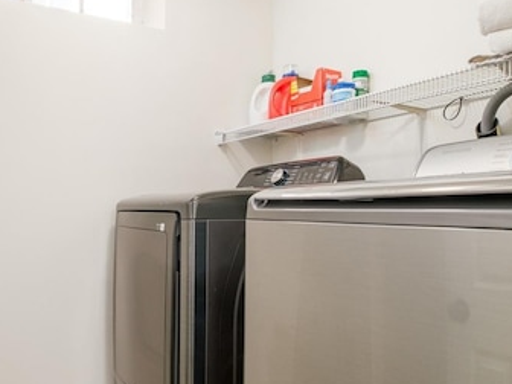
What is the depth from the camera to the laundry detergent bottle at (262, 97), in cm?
232.2
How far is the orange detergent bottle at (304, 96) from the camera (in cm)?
211.1
